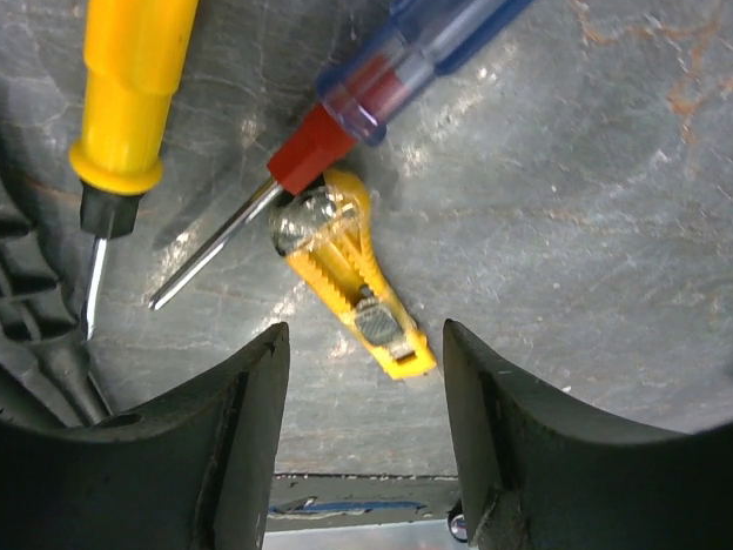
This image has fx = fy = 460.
Seen from the camera, the yellow-handled screwdriver @ column 135, row 87 lies at a depth of 8.8 cm.
The camera is separated from the red-blue screwdriver @ column 376, row 93 by 10.1 cm.
Depth-wise, of the knife @ column 358, row 293 and point column 270, row 48, the nearer is point column 270, row 48.
Seen from the camera, point column 343, row 205 lies at a depth of 13.0 cm.
